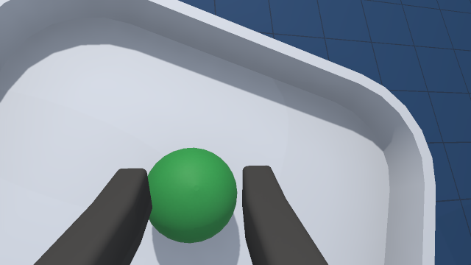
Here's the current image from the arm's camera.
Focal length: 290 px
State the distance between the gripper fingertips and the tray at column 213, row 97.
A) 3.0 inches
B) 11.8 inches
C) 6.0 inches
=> A
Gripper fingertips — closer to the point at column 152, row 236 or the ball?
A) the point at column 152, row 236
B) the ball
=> B
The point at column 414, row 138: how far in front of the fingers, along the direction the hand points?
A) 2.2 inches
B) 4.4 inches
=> A
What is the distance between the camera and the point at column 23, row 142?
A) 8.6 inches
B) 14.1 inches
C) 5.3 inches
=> C
